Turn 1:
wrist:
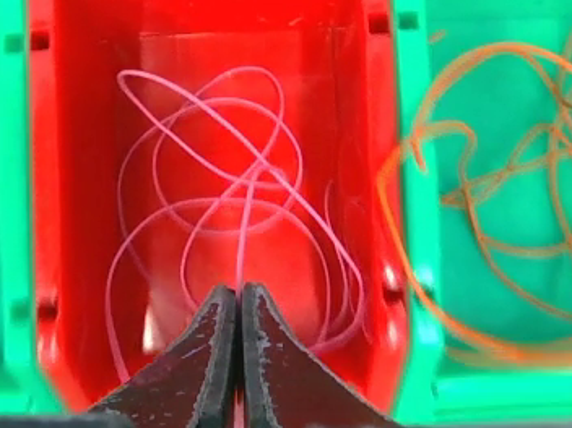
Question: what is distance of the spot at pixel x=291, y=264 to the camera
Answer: About 281 mm

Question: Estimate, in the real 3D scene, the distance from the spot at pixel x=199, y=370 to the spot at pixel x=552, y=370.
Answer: About 190 mm

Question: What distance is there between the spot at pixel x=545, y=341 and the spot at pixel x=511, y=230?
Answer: About 50 mm

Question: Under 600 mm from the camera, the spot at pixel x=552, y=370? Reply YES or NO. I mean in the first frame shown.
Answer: YES

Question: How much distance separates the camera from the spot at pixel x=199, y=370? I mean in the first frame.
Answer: About 92 mm

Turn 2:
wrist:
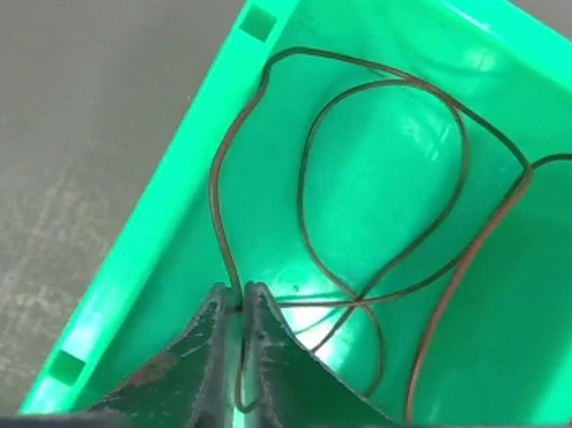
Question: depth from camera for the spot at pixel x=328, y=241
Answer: About 227 mm

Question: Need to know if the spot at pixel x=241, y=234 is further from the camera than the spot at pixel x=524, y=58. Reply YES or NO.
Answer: YES

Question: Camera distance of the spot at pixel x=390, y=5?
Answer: About 159 mm

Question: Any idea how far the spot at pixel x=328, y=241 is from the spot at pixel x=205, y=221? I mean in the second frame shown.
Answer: About 44 mm

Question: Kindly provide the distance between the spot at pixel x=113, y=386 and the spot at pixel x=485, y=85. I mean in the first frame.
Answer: About 206 mm

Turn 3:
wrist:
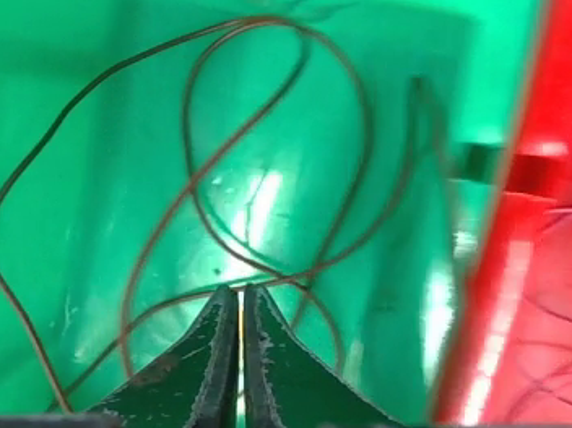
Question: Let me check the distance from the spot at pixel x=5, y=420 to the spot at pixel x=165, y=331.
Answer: About 180 mm

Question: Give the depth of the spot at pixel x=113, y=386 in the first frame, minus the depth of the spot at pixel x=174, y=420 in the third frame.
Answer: 183 mm

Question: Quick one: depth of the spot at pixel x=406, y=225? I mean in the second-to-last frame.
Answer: About 231 mm

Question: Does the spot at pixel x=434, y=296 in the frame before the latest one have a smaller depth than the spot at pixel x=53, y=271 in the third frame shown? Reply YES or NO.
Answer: NO

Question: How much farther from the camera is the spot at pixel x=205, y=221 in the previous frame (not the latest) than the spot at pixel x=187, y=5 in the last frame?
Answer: 29 mm

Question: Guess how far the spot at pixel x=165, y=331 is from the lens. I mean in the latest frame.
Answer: About 210 mm

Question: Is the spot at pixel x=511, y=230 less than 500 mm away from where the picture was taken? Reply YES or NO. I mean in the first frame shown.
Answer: YES

